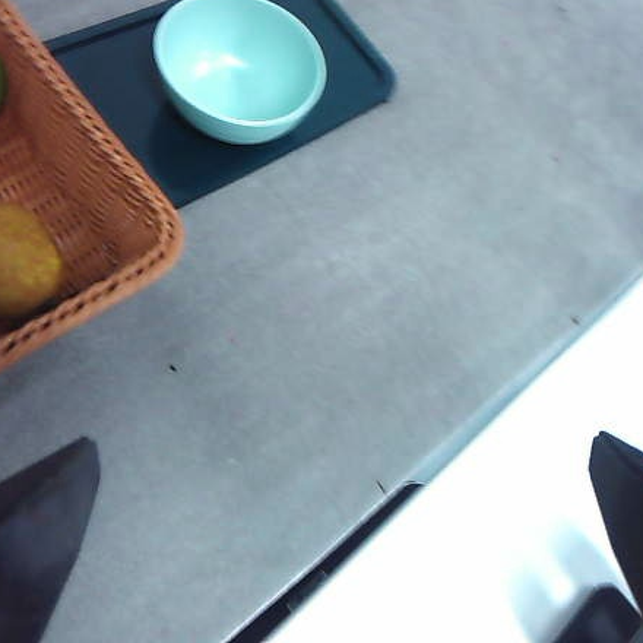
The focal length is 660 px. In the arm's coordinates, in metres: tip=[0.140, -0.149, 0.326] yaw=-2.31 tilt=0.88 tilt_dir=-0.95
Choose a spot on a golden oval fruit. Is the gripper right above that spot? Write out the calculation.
Golden oval fruit: at (6, 256)
Spot straight below the gripper: (219, 591)
Error right in the image ≈ -0.137 m
Error up in the image ≈ 0.165 m
Image right, in the arm's axes = (cos(yaw), sin(yaw)) = (cos(-2.31), sin(-2.31)) = (-0.674, -0.739)
Image up, in the arm's axes = (-sin(yaw), cos(yaw)) = (0.739, -0.674)
Move = error right × image right + error up × image up = -0.137 × (-0.674, -0.739) + 0.165 × (0.739, -0.674) = (0.214, -0.010) m
Target = tip + move = (0.140, -0.149) + (0.214, -0.010) = (0.354, -0.159) m
Length of the move = √(0.214² + (-0.010)²) = 0.214 m
Lined up (within 0.02 m)? 0.214 ≥ 0.02, so no
